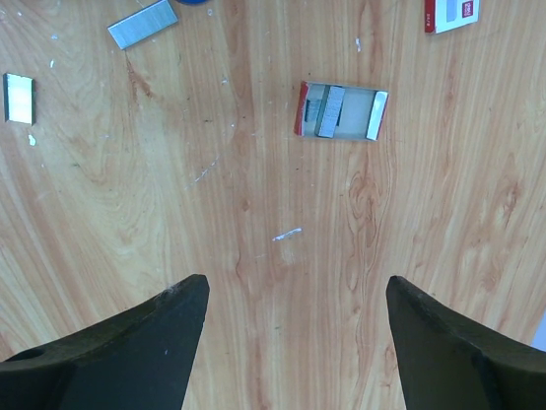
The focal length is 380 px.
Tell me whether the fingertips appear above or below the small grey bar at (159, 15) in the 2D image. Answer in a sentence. The fingertips appear below the small grey bar at (159, 15) in the 2D image.
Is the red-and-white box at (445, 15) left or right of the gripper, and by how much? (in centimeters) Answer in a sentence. To line the gripper up with the red-and-white box at (445, 15), it needs to move 10.2 cm to the right.
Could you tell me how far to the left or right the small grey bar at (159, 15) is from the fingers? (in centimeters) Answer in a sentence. To line the gripper up with the small grey bar at (159, 15), it needs to move 7.9 cm to the left.
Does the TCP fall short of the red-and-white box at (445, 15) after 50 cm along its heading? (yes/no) no
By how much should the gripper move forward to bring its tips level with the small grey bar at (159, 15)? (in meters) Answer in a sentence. Only counting the approach direction, the small grey bar at (159, 15) is forward of the fingertip plane by 0.149 m.
